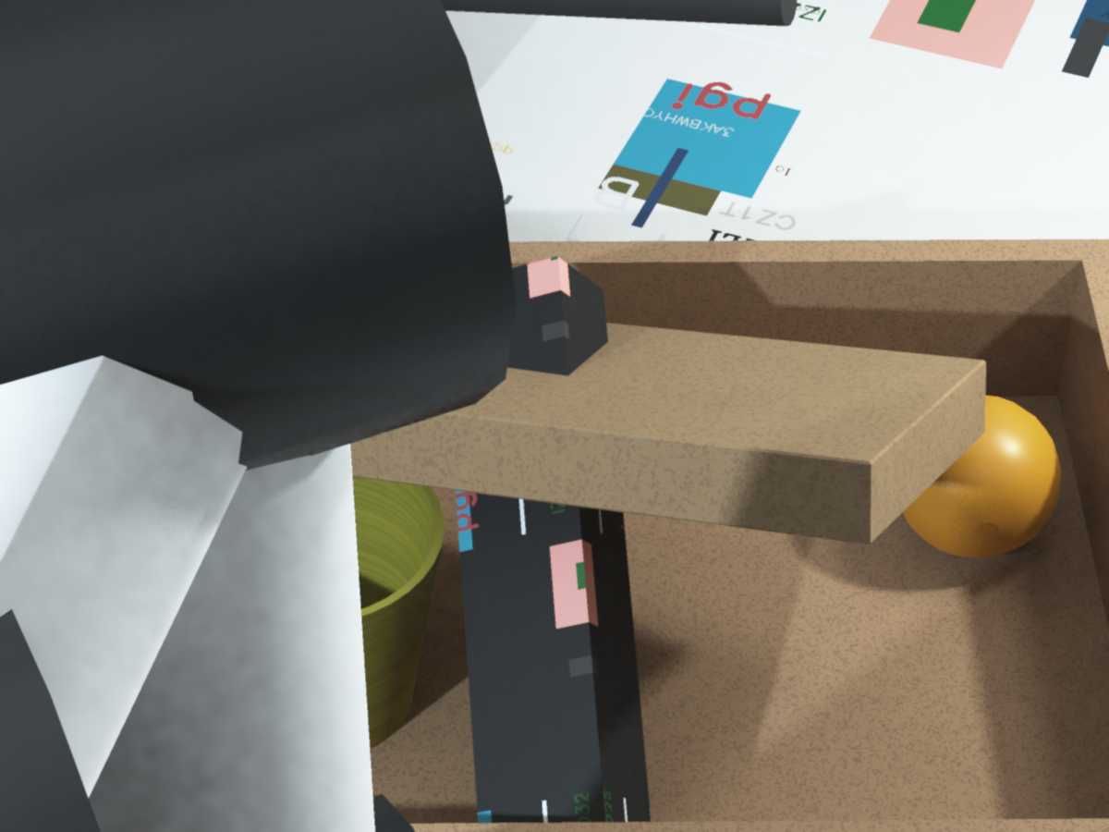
1. Calculate the distance from the box at <706, 433> to pixel <131, 616>.
About 40.5 centimeters.
2. how about the box at <706, 433>, is it farther than 47 centimeters from the camera
Yes.
3. How far is pixel <602, 695> from where the picture was taken?
About 89.8 centimeters.
4. Length of the straight line joining pixel <423, 626> and pixel <317, 533>?
About 39.7 centimeters.
5. Pixel <521, 309> and pixel <450, 397>: which is further from the camera?
Pixel <521, 309>.
6. Less than 26 centimeters between the lens and pixel <52, 287>?
No.
